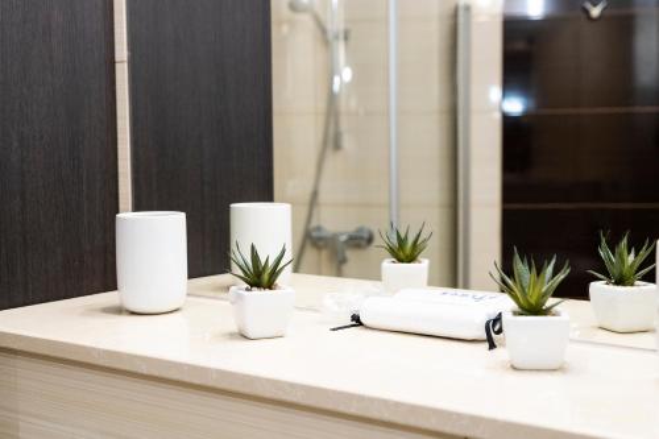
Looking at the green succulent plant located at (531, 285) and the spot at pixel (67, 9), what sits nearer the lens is the green succulent plant located at (531, 285).
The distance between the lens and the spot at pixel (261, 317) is 4.2 ft.
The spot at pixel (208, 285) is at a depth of 5.1 ft.
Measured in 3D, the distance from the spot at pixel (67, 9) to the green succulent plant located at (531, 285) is 2.3 ft.
